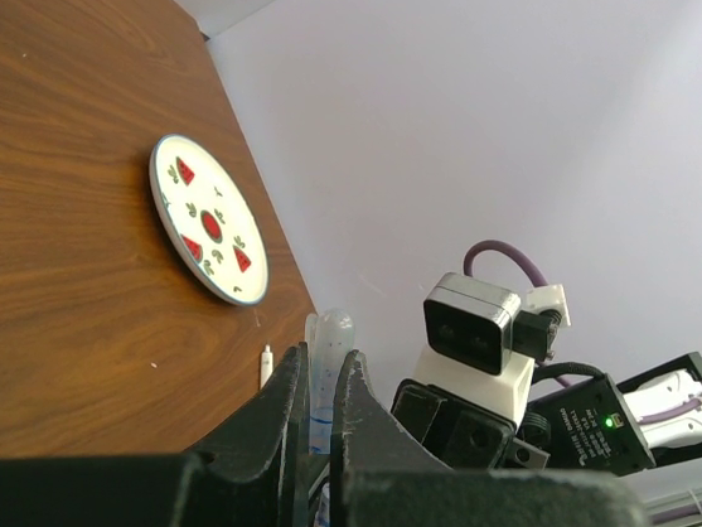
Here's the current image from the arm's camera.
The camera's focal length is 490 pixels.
What's the range from the camera to the point at 290,192 (millimetres)?
=> 895 mm
Can you estimate how far the point at 673,189 is from the point at 290,192 (millimetres)?
=> 619 mm
How far from the camera would you say the point at 673,189 is (millimetres)?
=> 739 mm
What distance is there between the point at 358,247 and the point at 508,183 (millimetres)?
=> 271 mm
Give the 3D distance separating the point at 138,143 and the point at 117,460. Give it in millimetres.
=> 533 mm
I wonder if the point at 57,346 is further away from the camera than the point at 117,460. (Y/N)
=> Y
